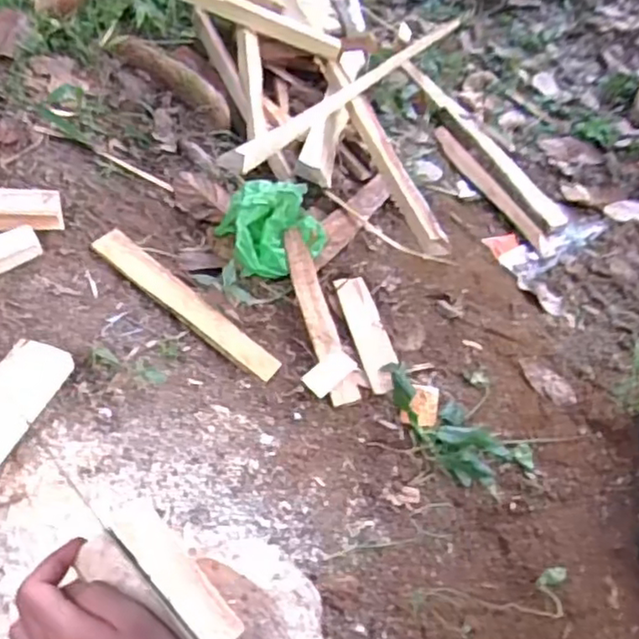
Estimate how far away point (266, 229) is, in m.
0.96
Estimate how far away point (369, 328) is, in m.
0.94
